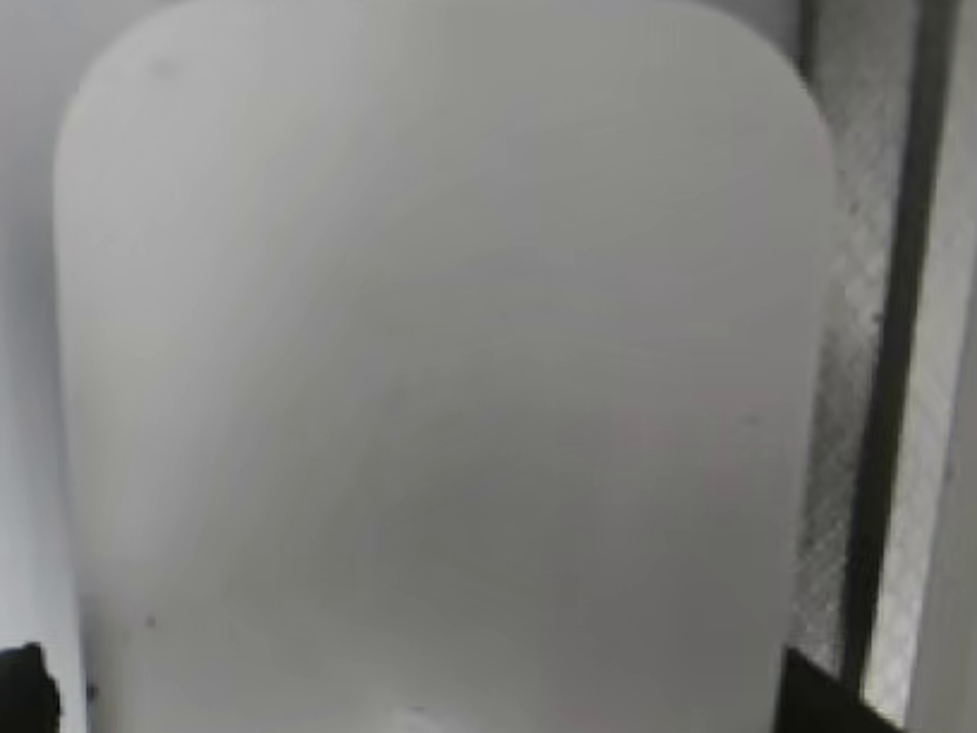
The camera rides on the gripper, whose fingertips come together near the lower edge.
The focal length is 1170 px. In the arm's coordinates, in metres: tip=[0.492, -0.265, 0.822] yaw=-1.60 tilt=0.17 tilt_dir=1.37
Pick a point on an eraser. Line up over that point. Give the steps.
Eraser: at (437, 537)
Going straight down, the gripper lands at: (379, 718)
Offset right in the image ≈ 0.006 m
Offset up in the image ≈ 0.028 m
Image right, in the arm's axes = (cos(yaw), sin(yaw)) = (cos(-1.60), sin(-1.60)) = (-0.029, -1.000)
Image up, in the arm's axes = (-sin(yaw), cos(yaw)) = (1.000, -0.029)
Move = offset right × image right + offset up × image up = 0.006 × (-0.029, -1.000) + 0.028 × (1.000, -0.029) = (0.028, -0.007) m
Target = tip + move = (0.492, -0.265) + (0.028, -0.007) = (0.520, -0.272) m
Length of the move = √(0.028² + (-0.007)²) = 0.029 m
Lined up already (within 0.02 m)? 0.029 ≥ 0.02, so no
